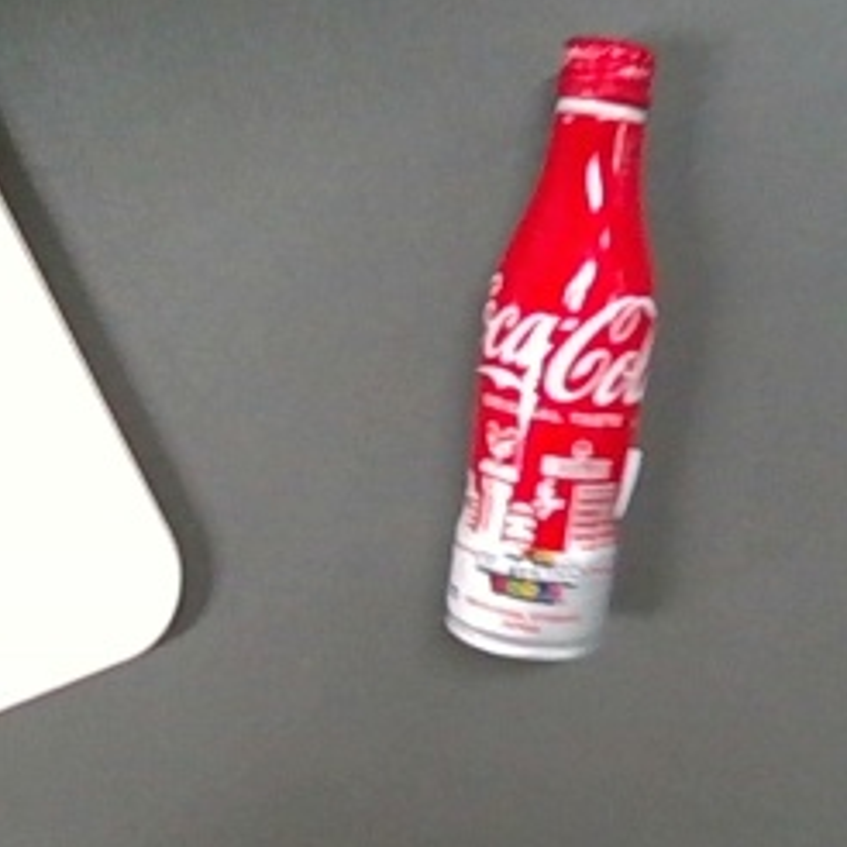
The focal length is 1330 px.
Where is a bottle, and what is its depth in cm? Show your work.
Location: (569, 318)
Opposite edges: (526, 655), (606, 41)
Span in pixels = sqrt((606 - 526)^2 + (655 - 41)^2) = 619 px
Physical span: about 18.3 cm
Depth = focal length * physical span / span in pixels = 1330 * 18.3 / 619 = 39.3 cm
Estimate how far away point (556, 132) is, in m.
0.39
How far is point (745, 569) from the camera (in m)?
0.45
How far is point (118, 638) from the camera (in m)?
0.47
